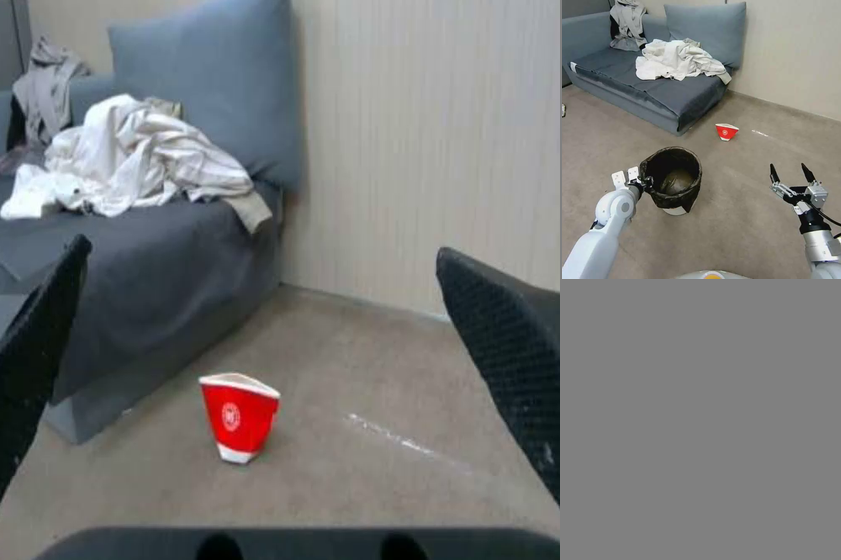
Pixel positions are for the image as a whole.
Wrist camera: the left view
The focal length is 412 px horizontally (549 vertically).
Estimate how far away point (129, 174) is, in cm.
103.5
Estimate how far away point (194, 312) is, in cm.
91.6
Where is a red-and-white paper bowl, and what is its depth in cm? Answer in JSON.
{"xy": [240, 415], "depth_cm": 71.1}
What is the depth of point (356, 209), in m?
1.13
